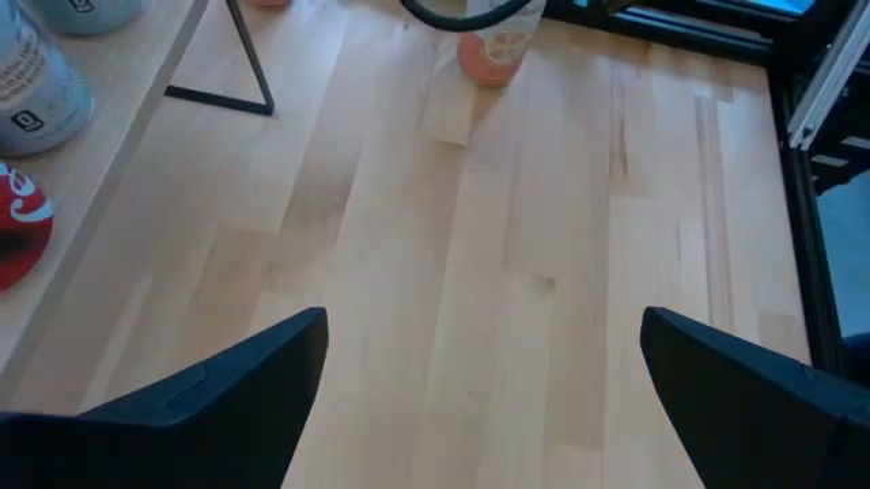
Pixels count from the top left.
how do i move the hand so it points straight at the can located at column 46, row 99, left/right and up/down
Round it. Translate 18 centimeters to the left and 5 centimeters up.
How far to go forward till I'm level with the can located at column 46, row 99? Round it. Roughly 11 centimeters.
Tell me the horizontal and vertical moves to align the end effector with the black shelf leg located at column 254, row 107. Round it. Move the gripper 18 centimeters to the left and 4 centimeters up.
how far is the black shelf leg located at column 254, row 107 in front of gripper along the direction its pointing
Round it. Roughly 32 centimeters ahead of the tips.
